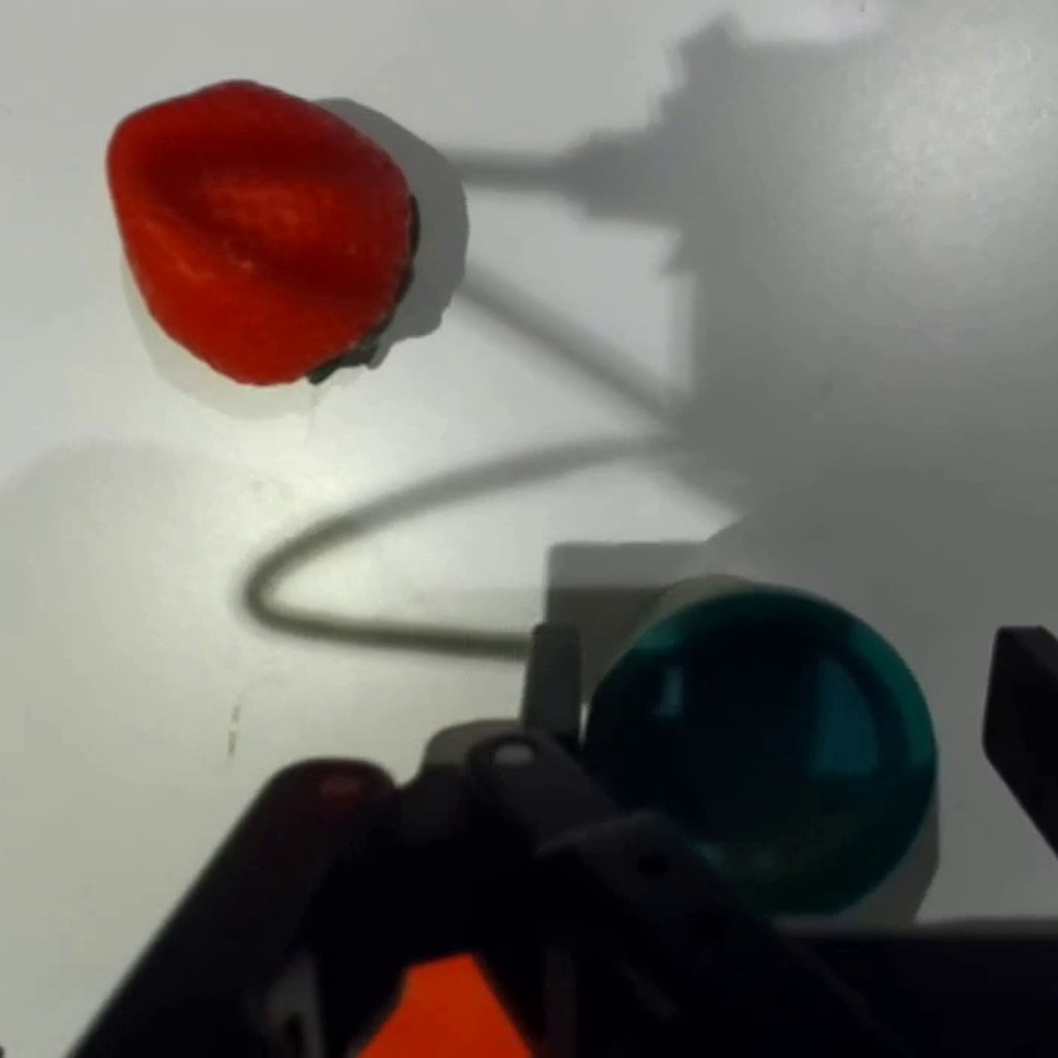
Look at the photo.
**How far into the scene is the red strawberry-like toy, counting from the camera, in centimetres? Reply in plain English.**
The range from the camera to the red strawberry-like toy is 15.5 cm.

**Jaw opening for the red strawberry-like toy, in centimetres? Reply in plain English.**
A grasp on the red strawberry-like toy requires a jaw opening of about 4.4 cm.

